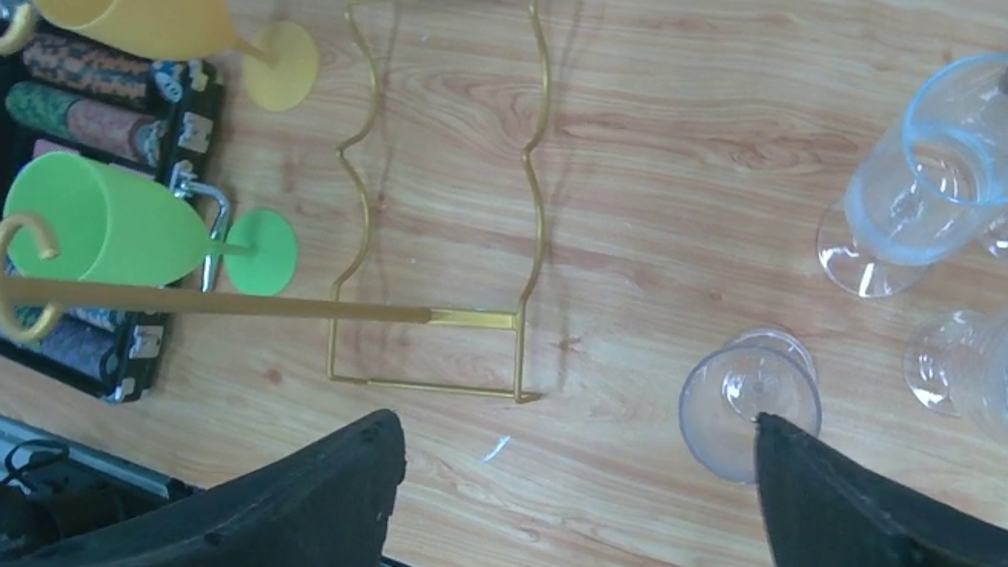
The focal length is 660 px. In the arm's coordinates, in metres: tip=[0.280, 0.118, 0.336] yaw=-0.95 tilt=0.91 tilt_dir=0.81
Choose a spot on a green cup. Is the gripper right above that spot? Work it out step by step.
Green cup: at (129, 231)
Spot straight below the gripper: (708, 378)
Offset right in the image ≈ -0.336 m
Offset up in the image ≈ 0.093 m
Image right, in the arm's axes = (cos(yaw), sin(yaw)) = (cos(-0.95), sin(-0.95)) = (0.582, -0.813)
Image up, in the arm's axes = (-sin(yaw), cos(yaw)) = (0.813, 0.582)
Move = offset right × image right + offset up × image up = -0.336 × (0.582, -0.813) + 0.093 × (0.813, 0.582) = (-0.120, 0.327) m
Goal = tip + move = (0.280, 0.118) + (-0.120, 0.327) = (0.160, 0.445) m
Length of the move = √((-0.120)² + 0.327²) = 0.348 m
Lined up (within 0.02 m)? 0.348 ≥ 0.02, so no
